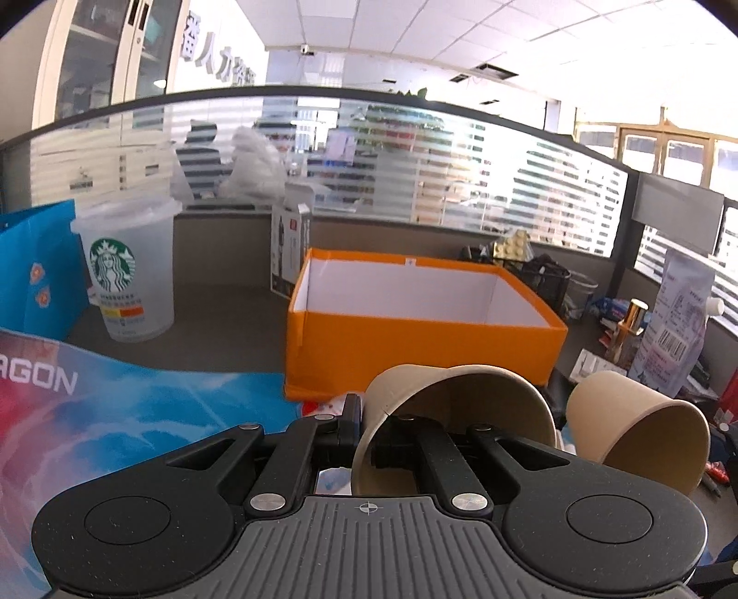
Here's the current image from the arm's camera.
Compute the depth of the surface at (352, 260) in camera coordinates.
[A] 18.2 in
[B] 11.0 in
[A]
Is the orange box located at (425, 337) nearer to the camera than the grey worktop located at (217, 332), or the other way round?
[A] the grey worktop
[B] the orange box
[B]
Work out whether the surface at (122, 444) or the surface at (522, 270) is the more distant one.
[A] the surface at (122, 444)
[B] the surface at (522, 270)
[B]
